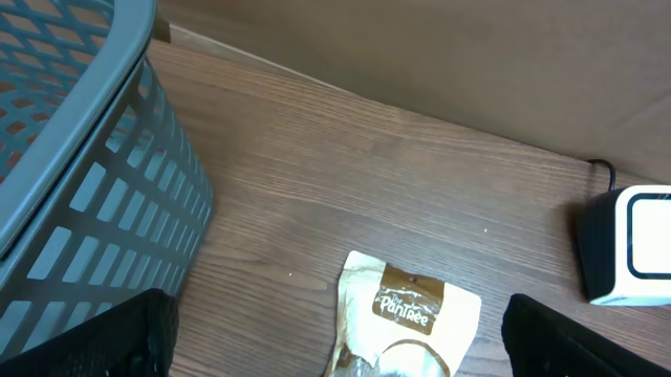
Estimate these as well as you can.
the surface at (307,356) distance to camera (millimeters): 361
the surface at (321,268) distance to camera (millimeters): 394
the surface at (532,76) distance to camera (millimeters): 366
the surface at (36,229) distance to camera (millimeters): 137
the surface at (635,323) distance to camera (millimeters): 377
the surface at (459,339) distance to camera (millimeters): 358
